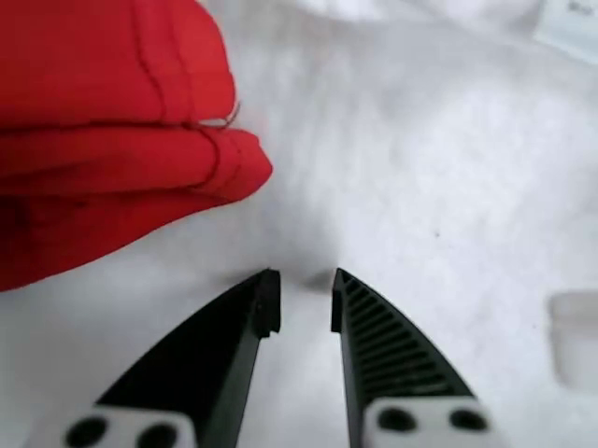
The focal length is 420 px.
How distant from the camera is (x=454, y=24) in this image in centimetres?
10.4

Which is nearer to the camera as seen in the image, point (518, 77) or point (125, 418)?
point (125, 418)

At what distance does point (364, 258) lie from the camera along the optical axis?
0.12 metres

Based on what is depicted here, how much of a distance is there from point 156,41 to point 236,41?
0.114 feet

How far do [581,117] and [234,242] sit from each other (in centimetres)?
9.9

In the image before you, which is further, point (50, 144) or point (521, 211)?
point (521, 211)

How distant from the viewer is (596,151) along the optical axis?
4.41 inches

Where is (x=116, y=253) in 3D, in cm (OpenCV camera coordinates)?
(-5.5, 0.9, 12.9)

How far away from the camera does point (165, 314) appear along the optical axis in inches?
5.30

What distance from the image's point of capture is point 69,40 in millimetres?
68

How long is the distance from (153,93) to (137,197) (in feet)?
0.12

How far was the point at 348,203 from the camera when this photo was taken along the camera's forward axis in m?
0.12

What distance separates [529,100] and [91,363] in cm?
15.5

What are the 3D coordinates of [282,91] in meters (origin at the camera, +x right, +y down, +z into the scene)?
(-0.004, -0.035, 0.111)

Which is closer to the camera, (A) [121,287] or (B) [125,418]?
(B) [125,418]

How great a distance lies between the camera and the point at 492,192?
117mm

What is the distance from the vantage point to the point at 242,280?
0.424 feet

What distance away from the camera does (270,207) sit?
12.1 centimetres

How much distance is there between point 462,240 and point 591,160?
0.04 meters

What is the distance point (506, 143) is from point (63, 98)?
0.10 metres

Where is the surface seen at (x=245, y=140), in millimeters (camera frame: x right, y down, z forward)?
(-13, -20, 99)
